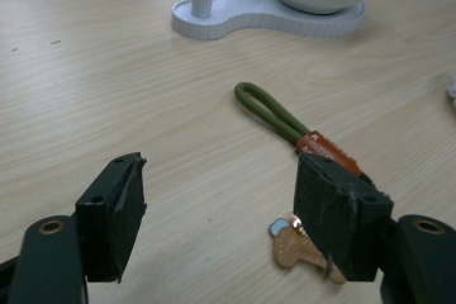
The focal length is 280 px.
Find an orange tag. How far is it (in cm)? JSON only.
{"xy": [312, 143], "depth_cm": 17.8}
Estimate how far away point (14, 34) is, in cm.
24.2
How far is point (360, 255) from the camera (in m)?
0.070
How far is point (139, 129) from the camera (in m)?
0.185
